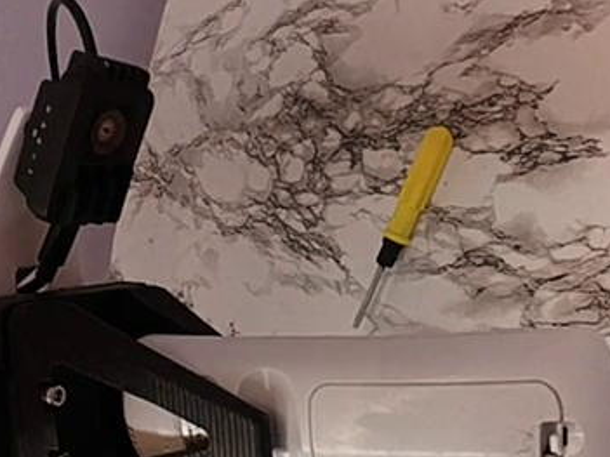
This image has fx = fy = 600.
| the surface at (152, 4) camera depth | 30.8 inches |
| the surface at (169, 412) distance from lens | 6.3 inches |
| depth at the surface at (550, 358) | 5.1 inches |
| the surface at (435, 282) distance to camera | 15.2 inches |
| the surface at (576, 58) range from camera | 13.2 inches |
